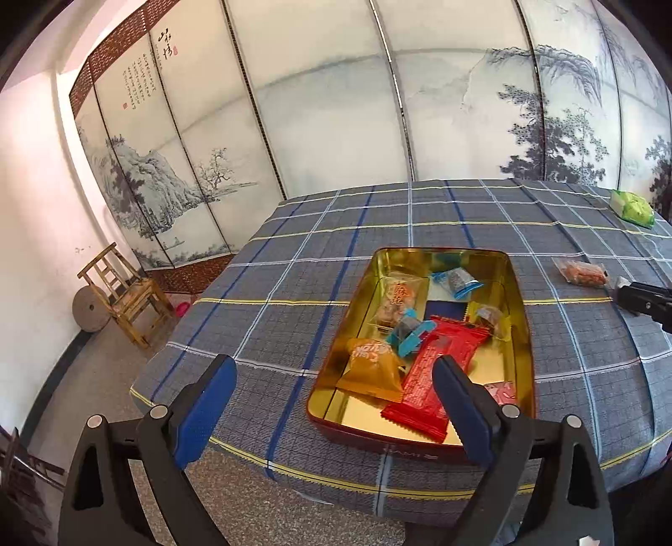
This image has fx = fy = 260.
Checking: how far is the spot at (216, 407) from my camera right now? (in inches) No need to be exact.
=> 3in
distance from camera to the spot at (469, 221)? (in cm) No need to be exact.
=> 44cm
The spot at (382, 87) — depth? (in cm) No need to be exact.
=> 63cm
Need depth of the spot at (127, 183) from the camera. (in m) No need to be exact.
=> 1.09m
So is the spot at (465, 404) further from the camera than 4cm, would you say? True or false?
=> true
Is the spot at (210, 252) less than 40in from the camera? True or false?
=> false
